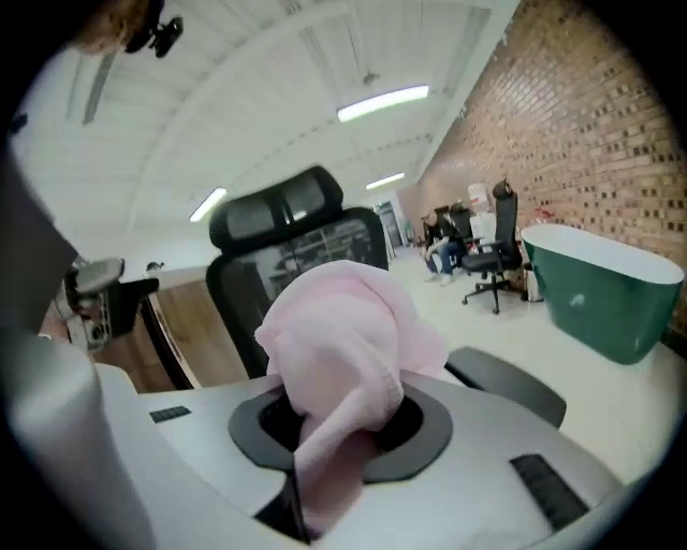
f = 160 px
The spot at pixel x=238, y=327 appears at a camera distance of 38.2 cm.
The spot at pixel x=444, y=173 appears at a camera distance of 283.8 cm.
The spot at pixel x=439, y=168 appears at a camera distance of 296.1 cm.
